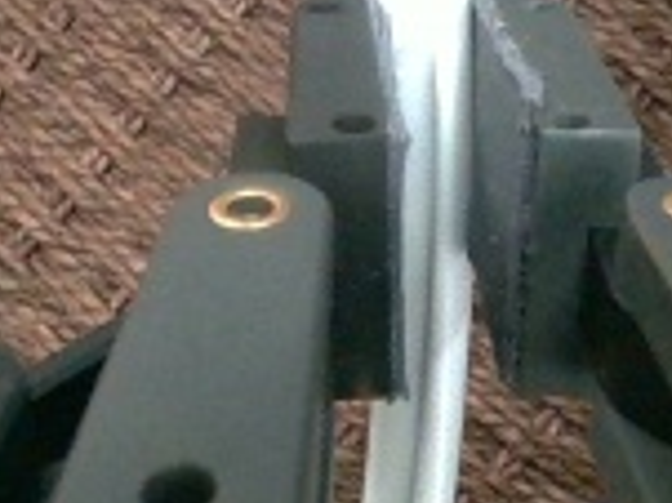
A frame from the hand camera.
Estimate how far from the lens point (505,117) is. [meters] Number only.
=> 0.093
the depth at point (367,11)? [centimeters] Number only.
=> 10.5
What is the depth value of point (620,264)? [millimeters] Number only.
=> 79
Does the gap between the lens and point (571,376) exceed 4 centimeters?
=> Yes
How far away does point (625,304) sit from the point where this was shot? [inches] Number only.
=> 3.1
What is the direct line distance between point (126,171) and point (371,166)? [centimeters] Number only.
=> 13.0
